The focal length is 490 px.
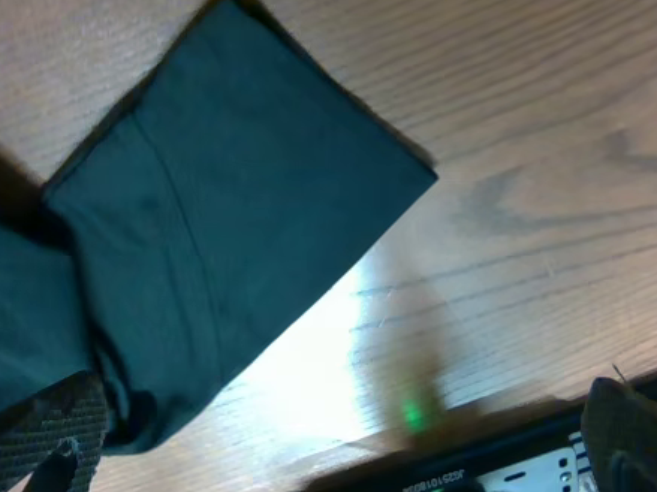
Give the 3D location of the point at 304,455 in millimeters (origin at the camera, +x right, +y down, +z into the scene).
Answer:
(-16, 147, 345)

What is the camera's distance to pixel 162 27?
0.643ft

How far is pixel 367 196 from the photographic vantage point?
0.801ft

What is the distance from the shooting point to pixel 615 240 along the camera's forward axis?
277mm

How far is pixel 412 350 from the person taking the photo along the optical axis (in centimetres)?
30.4

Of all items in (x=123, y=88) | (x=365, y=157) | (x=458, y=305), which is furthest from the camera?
(x=458, y=305)

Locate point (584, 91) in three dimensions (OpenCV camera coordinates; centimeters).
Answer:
(12.4, -7.5, 22.8)

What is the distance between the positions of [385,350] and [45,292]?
0.187 meters

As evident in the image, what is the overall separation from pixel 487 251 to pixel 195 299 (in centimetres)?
16.3

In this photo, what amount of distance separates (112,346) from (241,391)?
0.263ft

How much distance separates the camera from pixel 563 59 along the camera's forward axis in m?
0.219

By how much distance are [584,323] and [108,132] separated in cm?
29.6

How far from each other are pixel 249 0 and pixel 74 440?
0.562ft

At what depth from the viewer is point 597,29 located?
0.701ft

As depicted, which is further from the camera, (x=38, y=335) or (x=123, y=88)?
(x=38, y=335)

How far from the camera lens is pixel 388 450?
13.89 inches

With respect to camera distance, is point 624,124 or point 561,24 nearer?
point 561,24

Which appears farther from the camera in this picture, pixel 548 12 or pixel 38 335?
pixel 38 335

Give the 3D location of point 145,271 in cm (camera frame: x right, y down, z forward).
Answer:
(-9.3, 1.3, 25.2)

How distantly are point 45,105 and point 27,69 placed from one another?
1.5 centimetres

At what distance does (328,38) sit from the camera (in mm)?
205

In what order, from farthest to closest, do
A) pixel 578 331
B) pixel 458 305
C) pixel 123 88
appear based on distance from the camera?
pixel 578 331
pixel 458 305
pixel 123 88

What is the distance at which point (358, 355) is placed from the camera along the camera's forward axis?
300mm
